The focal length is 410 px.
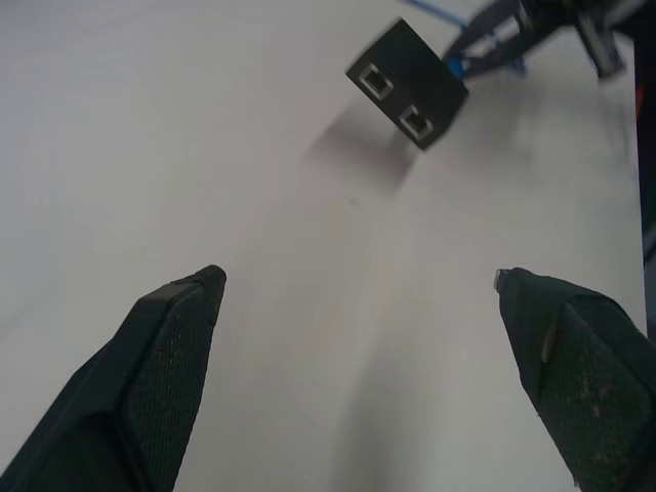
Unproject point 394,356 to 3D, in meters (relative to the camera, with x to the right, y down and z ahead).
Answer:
(0.029, 0.048, 0.180)

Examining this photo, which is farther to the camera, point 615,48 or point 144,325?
point 615,48

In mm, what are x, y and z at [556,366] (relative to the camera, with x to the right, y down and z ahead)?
(42, 22, 74)

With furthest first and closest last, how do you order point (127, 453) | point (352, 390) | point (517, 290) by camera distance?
point (352, 390)
point (517, 290)
point (127, 453)

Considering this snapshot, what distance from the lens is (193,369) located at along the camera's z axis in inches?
3.20

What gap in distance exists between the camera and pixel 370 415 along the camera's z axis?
16.3cm

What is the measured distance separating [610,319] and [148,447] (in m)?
0.08

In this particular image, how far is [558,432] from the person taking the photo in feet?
0.24

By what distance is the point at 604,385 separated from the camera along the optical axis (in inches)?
2.46

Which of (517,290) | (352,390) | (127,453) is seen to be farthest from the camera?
(352,390)

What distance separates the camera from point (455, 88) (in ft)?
0.73

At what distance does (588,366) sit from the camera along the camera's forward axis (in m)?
0.07

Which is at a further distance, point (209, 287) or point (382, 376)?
point (382, 376)

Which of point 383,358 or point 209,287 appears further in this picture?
point 383,358

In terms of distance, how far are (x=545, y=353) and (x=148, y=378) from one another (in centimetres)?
7.1

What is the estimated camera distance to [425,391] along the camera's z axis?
172 millimetres

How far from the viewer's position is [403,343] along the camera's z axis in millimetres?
184

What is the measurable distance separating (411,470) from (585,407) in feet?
0.34

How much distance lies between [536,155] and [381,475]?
10.28 inches

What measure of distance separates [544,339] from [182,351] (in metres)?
0.07

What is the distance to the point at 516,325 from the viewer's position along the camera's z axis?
0.09 m

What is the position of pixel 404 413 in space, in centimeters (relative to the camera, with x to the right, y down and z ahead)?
(3.1, 6.8, 16.6)

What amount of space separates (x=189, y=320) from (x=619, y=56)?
27.3 centimetres
